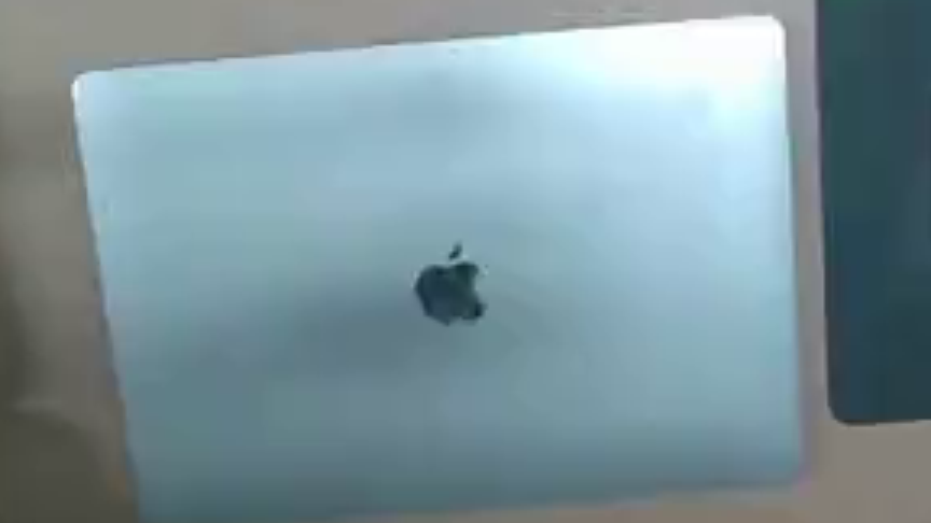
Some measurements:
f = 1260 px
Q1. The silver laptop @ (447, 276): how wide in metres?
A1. About 0.213 m.

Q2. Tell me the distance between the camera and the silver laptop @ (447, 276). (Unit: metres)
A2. Around 0.556 m.

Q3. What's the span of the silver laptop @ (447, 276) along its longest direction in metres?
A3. Approximately 0.307 m.

